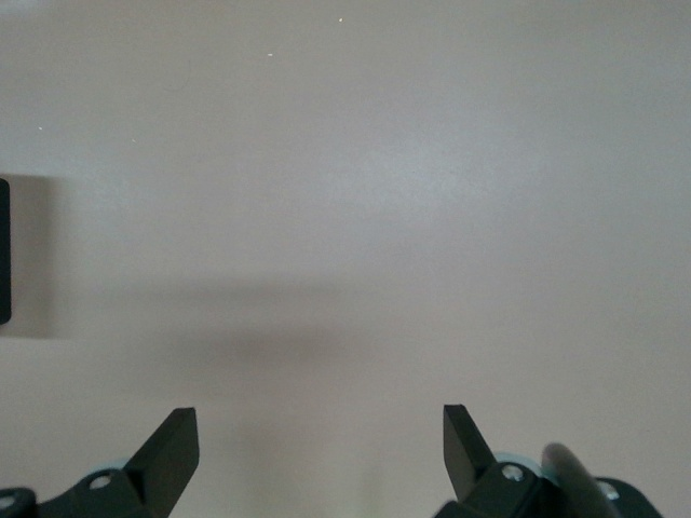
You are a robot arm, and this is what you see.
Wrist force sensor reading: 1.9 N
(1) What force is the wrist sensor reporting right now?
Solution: The wrist sensor is reporting a force of 1.9 N.
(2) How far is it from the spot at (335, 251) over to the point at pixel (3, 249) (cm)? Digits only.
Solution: 50.0
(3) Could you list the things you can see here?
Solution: I can see two black gripper fingers, a plain pale grey surface, and part of a dark object at the left edge.
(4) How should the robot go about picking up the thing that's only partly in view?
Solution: Move left to see it fully first.
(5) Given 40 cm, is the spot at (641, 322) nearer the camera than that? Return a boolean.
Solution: False
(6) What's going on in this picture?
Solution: A robot's open gripper is in front of a mostly bare, pale, slightly shiny surface, with a dark item just peeking in from one side.
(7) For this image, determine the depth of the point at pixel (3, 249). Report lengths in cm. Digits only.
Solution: 62.5
